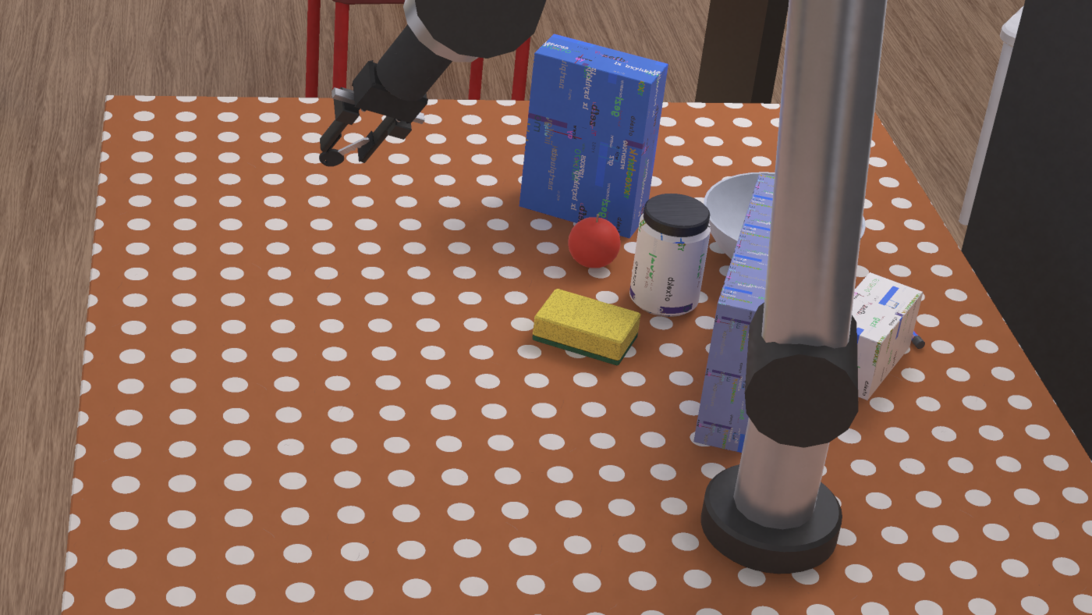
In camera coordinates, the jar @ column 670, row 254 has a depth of 6.8 feet.
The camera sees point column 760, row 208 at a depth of 6.6 feet.
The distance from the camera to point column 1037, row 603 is 5.8 feet.
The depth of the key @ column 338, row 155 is 5.5 feet.
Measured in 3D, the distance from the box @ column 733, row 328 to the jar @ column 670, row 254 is 0.8 feet.
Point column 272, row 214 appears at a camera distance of 7.3 feet.
